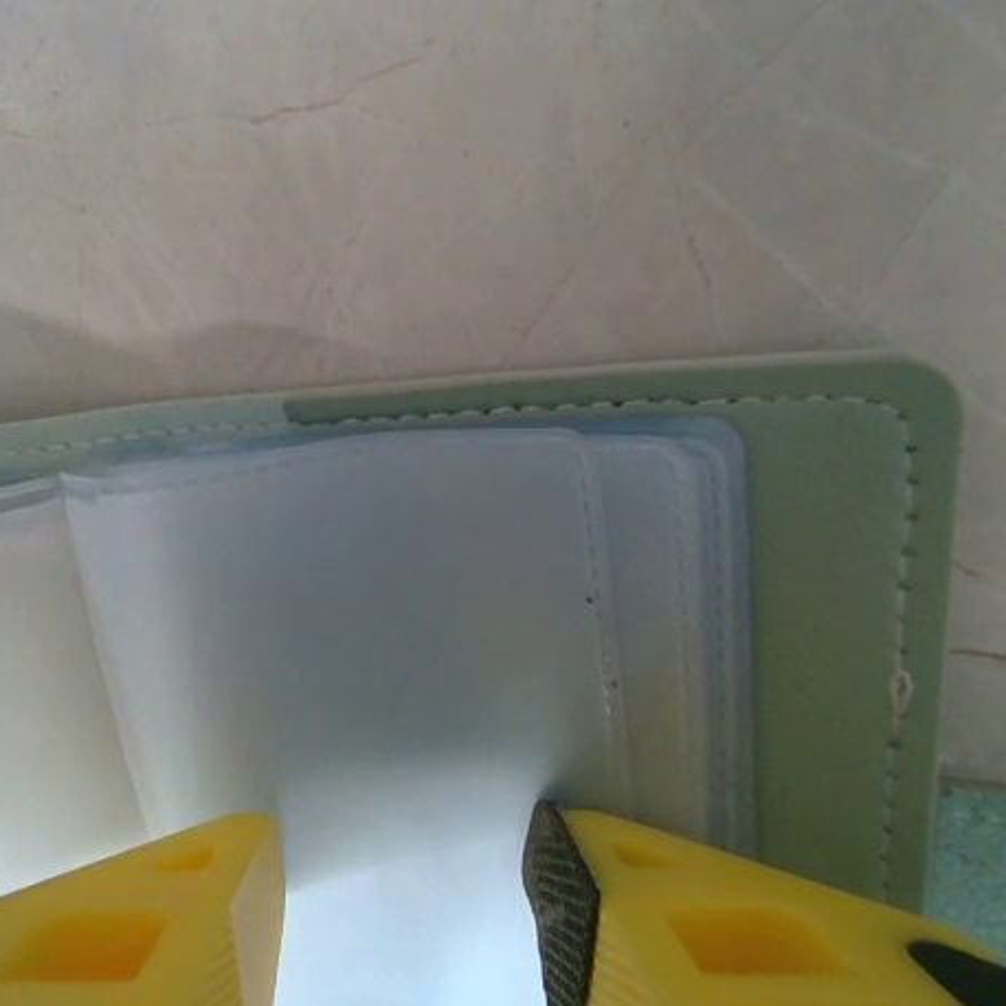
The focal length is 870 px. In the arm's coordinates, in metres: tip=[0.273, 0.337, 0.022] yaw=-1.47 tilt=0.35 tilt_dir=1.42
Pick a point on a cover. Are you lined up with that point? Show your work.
Cover: at (826, 640)
Where the gripper would land: (419, 840)
Offset right in the image ≈ 0.037 m
Offset up in the image ≈ 0.029 m
Image right, in the arm's axes = (cos(yaw), sin(yaw)) = (cos(-1.47), sin(-1.47)) = (0.101, -0.995)
Image up, in the arm's axes = (-sin(yaw), cos(yaw)) = (0.995, 0.101)
Move = offset right × image right + offset up × image up = 0.037 × (0.101, -0.995) + 0.029 × (0.995, 0.101) = (0.033, -0.034) m
New position = tip + move = (0.273, 0.337) + (0.033, -0.034) = (0.306, 0.303) m
Length of the move = √(0.033² + (-0.034)²) = 0.047 m
Lined up (within 0.02 m)? 0.047 ≥ 0.02, so no
